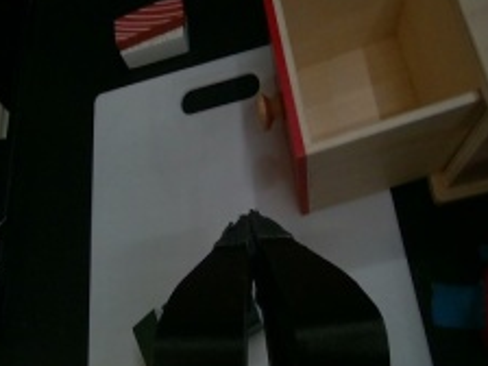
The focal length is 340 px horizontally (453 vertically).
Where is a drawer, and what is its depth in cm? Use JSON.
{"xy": [380, 72], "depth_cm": 31.8}
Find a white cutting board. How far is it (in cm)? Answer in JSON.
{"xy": [168, 181], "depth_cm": 33.7}
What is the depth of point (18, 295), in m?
0.333
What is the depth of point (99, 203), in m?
0.345
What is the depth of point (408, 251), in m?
0.275
